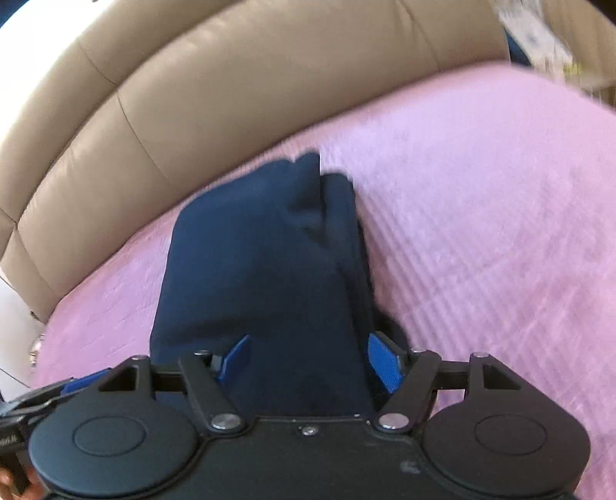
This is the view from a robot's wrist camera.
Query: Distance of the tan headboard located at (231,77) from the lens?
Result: approx. 52.0 cm
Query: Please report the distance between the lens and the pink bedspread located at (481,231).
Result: approx. 26.0 cm
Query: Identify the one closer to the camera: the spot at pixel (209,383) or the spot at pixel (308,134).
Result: the spot at pixel (209,383)
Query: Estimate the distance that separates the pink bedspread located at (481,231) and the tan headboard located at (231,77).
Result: approx. 59.0 cm
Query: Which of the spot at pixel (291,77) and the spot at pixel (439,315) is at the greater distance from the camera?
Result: the spot at pixel (291,77)
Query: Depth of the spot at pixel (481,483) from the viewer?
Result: approx. 3.4 cm
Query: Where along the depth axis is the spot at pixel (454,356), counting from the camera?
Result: approx. 20.2 cm
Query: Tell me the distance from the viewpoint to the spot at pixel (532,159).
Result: approx. 28.1 cm
